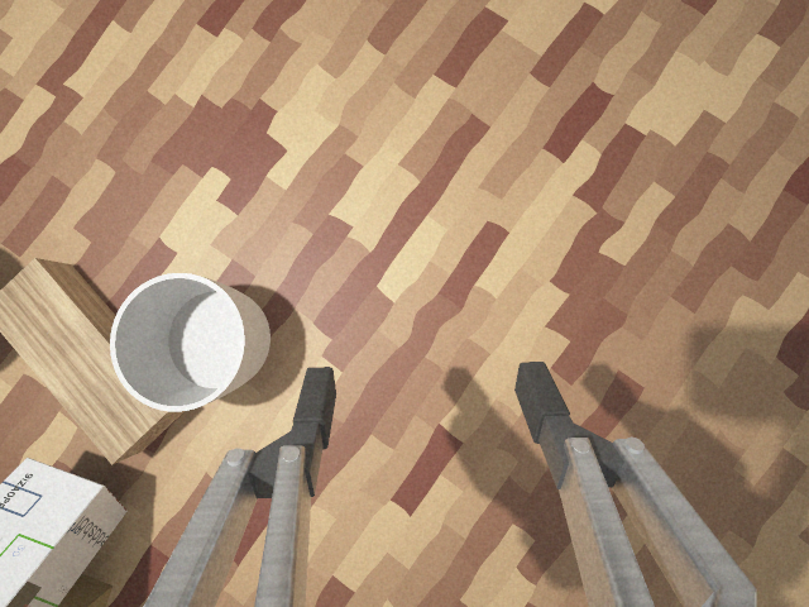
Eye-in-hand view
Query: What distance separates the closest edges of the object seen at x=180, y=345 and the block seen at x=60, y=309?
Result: 0.006 metres.
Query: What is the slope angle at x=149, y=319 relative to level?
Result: 85 degrees.
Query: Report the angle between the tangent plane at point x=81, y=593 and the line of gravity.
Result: 0 degrees.
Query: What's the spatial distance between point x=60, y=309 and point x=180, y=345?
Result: 0.068 metres.
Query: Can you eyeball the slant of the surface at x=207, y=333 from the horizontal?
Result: 0 degrees.
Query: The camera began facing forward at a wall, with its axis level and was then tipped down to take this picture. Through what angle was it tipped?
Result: 86 degrees.
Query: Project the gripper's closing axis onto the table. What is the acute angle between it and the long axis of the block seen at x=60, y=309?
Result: 48 degrees.
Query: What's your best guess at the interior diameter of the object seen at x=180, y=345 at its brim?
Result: 0.066 metres.
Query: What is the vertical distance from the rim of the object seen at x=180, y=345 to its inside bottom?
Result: 0.039 metres.
